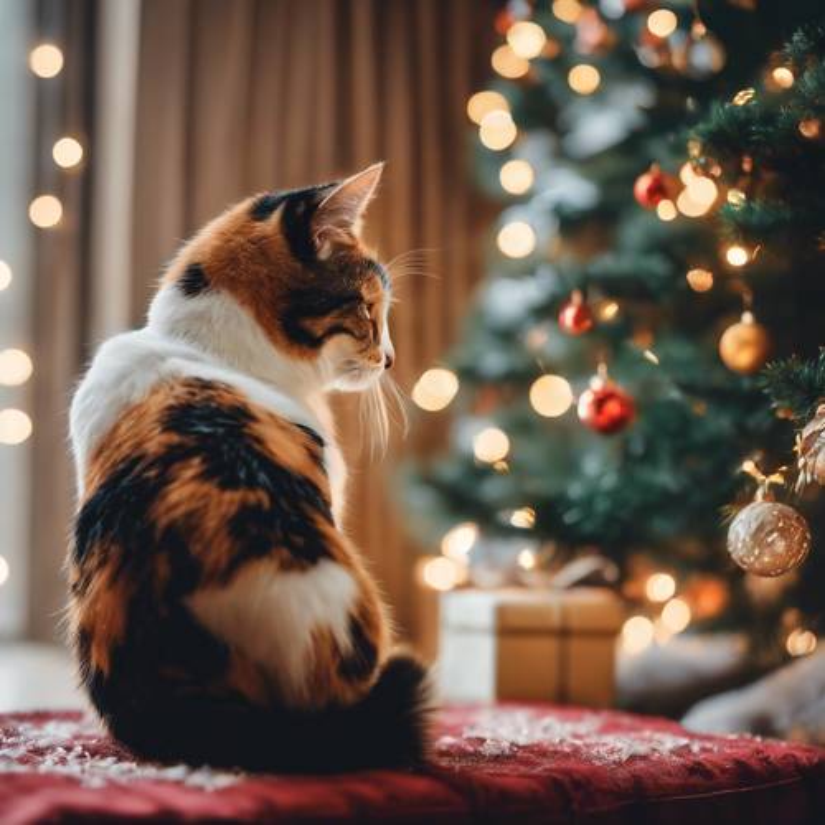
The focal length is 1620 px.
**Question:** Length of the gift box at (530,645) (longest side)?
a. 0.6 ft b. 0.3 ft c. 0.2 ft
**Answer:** a

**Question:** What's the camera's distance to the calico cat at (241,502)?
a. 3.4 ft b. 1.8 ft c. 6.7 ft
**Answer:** a

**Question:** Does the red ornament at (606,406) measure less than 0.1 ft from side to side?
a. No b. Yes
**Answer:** a

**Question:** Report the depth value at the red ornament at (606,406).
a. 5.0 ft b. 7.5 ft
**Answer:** a

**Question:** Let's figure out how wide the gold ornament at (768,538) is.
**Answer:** 0.2 ft.

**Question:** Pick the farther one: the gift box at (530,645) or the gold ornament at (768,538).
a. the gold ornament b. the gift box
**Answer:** b

